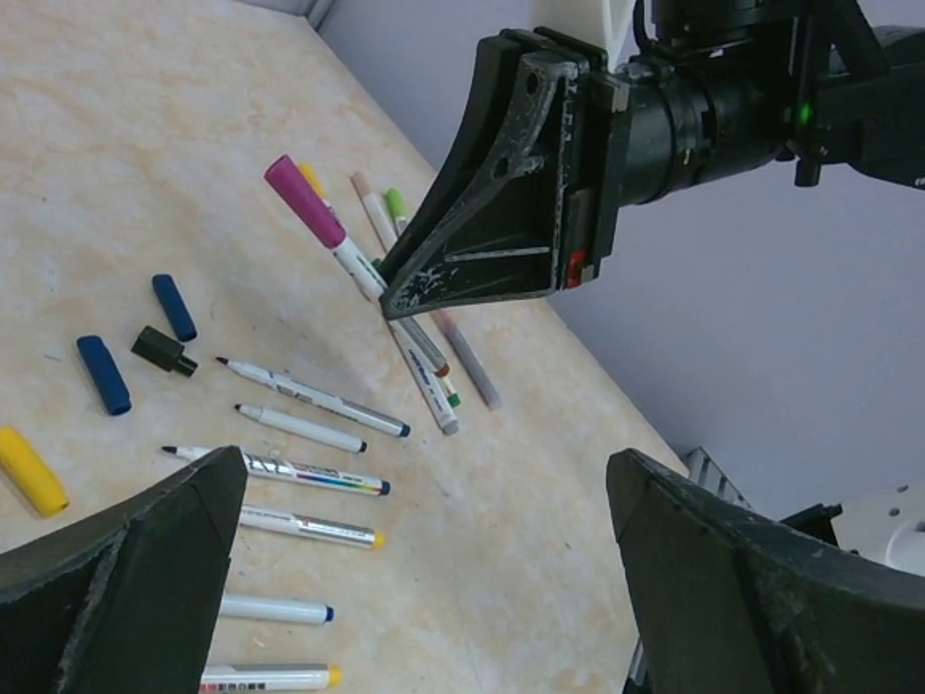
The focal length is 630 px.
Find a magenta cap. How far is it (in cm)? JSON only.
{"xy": [284, 176], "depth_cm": 22.8}
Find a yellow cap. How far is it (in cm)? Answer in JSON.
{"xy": [8, 447], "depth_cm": 25.4}
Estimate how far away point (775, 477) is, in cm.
72.0
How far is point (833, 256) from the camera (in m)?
0.622
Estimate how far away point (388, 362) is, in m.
0.464
